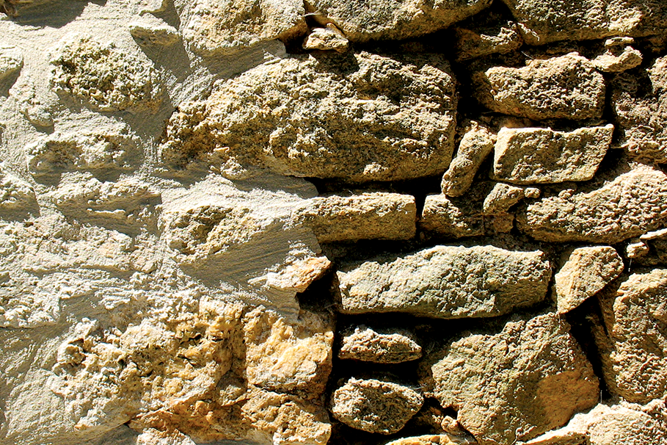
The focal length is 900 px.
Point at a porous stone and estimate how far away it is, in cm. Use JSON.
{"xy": [326, 119], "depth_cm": 129.0}
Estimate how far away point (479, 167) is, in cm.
130.7
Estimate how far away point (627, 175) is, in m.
1.282
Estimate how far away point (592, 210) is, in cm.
128.1
